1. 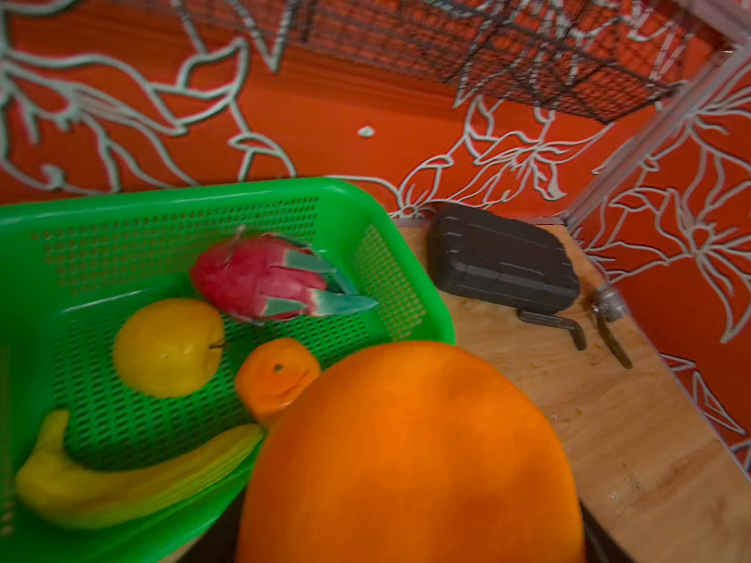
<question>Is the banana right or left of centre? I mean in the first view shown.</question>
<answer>Left</answer>
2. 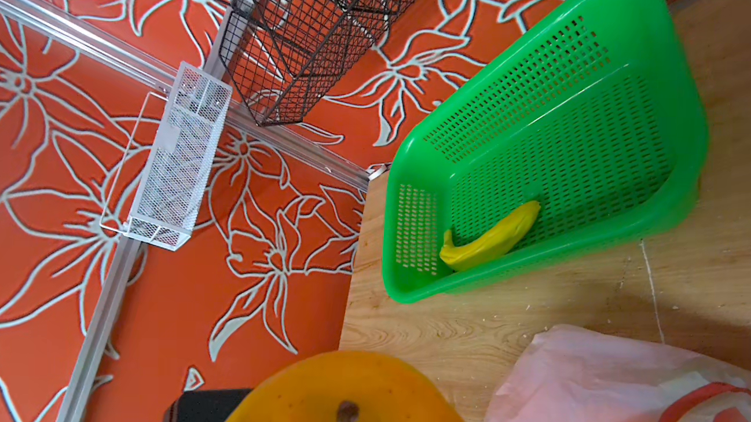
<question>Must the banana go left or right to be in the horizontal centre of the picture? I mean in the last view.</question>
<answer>Left</answer>
